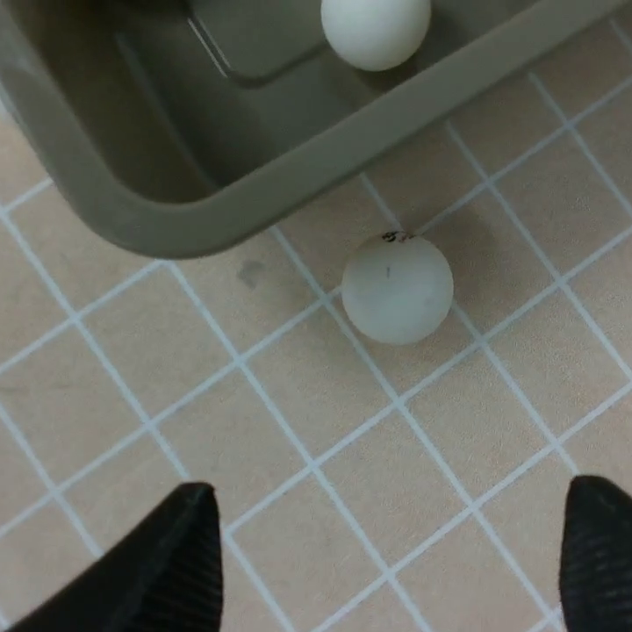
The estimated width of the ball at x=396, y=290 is 0.04 m.
